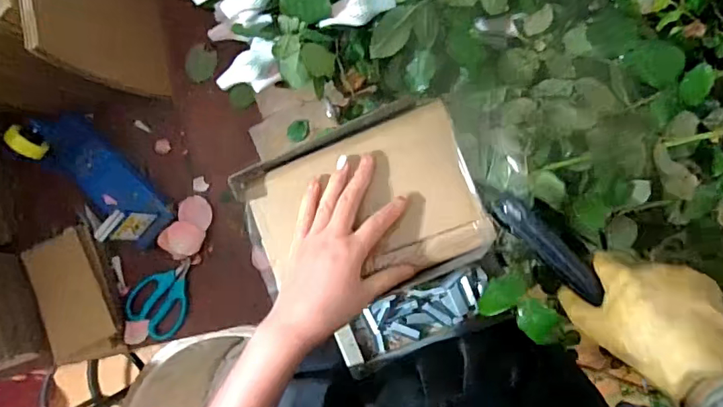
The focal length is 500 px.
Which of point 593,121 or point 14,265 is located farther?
point 14,265

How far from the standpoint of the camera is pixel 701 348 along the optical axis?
34.1 centimetres

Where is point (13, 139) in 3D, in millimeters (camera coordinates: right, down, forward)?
(-386, -71, 557)

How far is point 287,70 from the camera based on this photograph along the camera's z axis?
1.882 ft

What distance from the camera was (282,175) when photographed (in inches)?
19.47

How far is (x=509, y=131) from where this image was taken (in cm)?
49.4

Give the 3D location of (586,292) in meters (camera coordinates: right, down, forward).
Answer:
(0.189, 0.075, 0.421)

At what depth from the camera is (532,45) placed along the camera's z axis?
56.4cm

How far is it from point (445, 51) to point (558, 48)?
12.3cm

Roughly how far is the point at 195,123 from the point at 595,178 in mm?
496

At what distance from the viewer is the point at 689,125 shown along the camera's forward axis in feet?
1.573

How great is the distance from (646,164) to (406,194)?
0.227 meters

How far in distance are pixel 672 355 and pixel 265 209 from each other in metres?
0.357

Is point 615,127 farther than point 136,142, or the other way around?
point 136,142

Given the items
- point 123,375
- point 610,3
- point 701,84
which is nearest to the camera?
point 701,84

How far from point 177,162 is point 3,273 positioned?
0.254 meters

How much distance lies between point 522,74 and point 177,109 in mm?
445

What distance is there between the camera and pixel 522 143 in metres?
0.490

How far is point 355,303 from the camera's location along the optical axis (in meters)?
0.448

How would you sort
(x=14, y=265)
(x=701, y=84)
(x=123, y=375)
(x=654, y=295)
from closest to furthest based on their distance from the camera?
(x=654, y=295)
(x=701, y=84)
(x=14, y=265)
(x=123, y=375)

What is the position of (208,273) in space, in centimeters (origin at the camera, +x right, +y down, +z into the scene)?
(-20.2, 9.3, 66.4)

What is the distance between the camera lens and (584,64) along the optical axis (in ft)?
1.734
